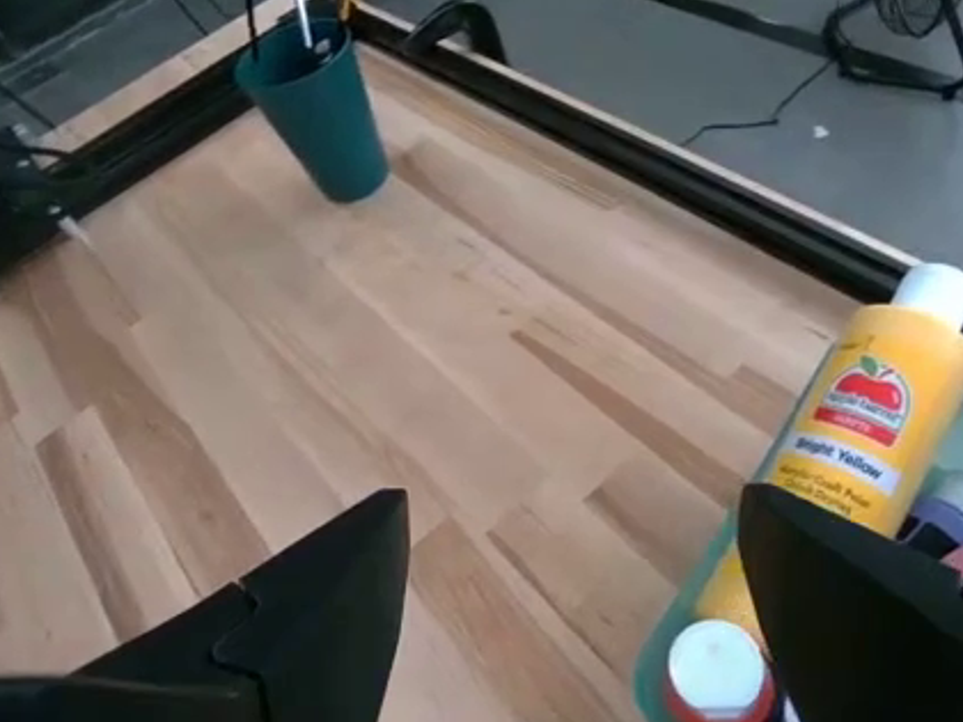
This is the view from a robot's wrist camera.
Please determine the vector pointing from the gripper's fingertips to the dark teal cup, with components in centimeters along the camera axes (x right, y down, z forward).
(-14.7, -20.8, 36.1)

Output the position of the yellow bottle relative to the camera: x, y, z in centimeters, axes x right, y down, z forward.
(13.1, 0.3, 26.2)

